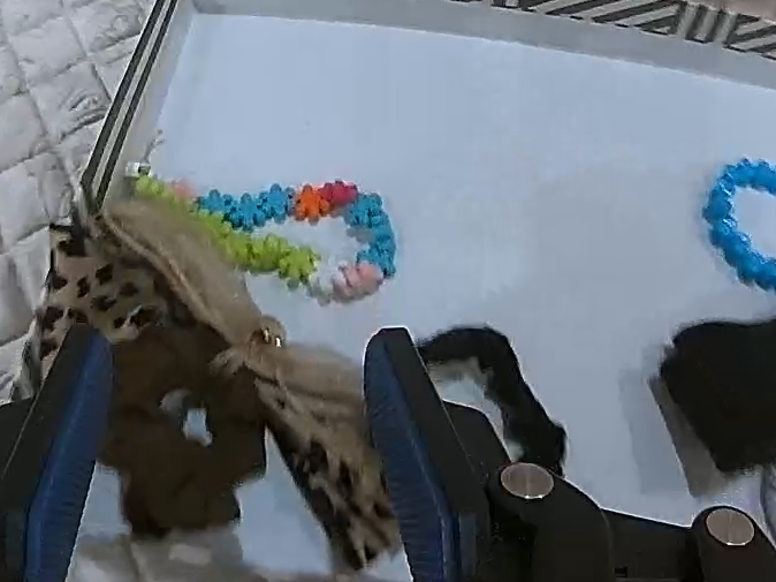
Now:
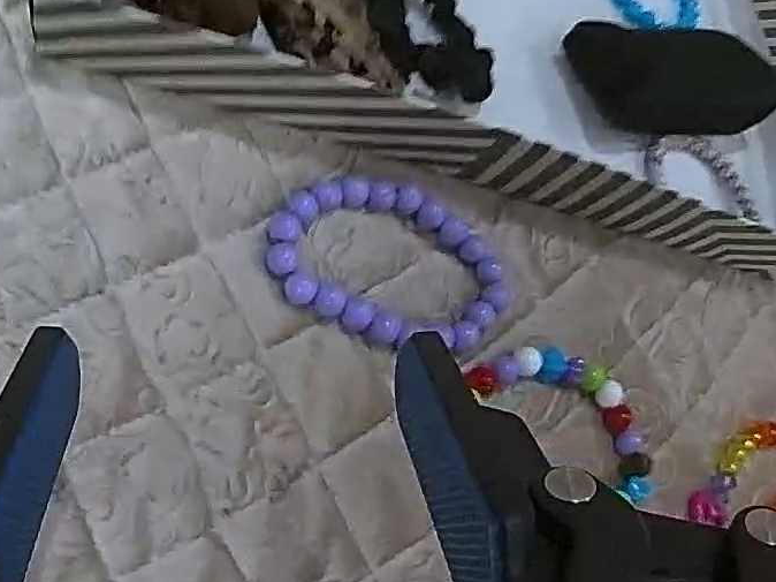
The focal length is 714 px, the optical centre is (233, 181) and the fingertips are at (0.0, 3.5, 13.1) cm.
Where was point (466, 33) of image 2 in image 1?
[534, 404]
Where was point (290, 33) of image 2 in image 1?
[306, 466]
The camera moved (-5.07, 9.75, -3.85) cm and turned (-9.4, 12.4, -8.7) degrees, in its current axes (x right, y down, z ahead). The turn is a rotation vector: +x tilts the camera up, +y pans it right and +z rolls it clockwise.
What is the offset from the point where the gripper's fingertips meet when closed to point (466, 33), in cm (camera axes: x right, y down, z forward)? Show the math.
Match in image 1: (534, 404)
Lens distortion: too large to triangulate
Depth ≈ 25.1 cm
Right of the camera ≈ 8.7 cm
Down from the camera ≈ -5.5 cm
From the fingertips = (right, down, depth) − fingertips = (8.7, -5.5, 25.1) − (0.0, 3.5, 13.1) = (8.7, -9.0, 12.0) cm
Would the fingertips close on that exact spot? no
